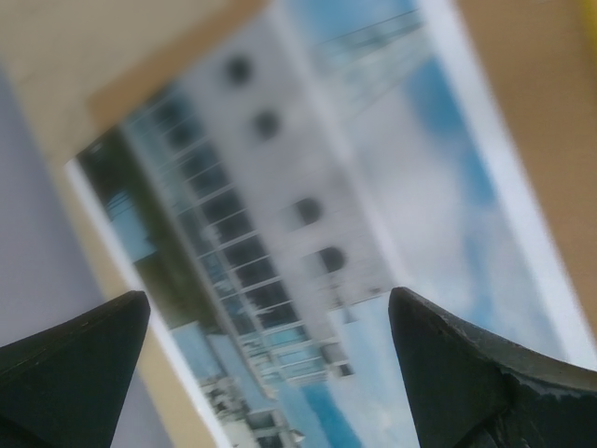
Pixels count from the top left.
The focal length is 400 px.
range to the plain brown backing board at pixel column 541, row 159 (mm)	200
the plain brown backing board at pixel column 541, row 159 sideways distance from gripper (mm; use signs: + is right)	135
